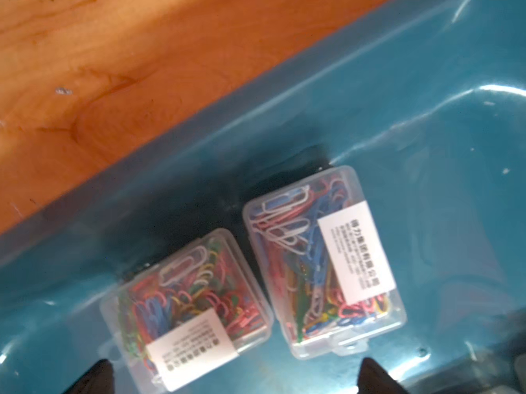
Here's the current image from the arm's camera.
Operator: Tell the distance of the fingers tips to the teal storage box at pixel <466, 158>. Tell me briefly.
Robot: That's about 5.4 inches.
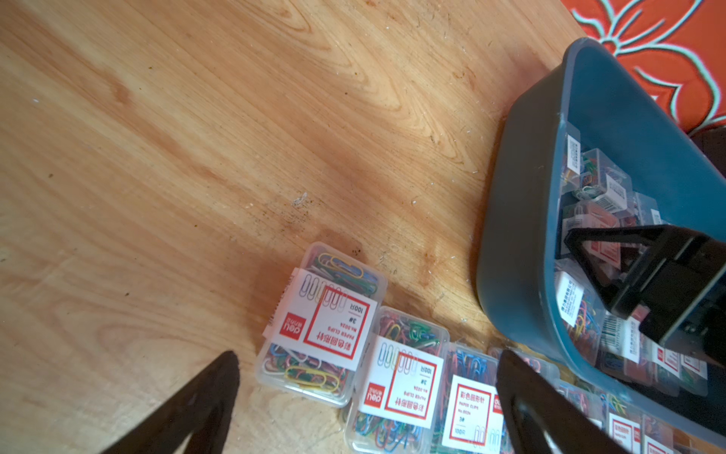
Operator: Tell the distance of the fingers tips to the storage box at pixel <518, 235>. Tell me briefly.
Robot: That's about 5.2 inches.
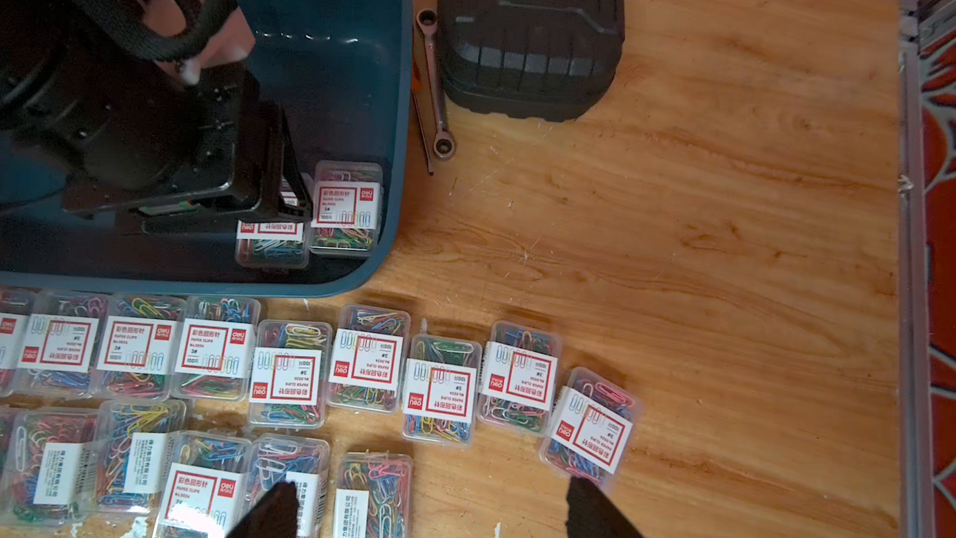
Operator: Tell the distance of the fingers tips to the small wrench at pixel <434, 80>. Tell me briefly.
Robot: That's about 12.9 inches.
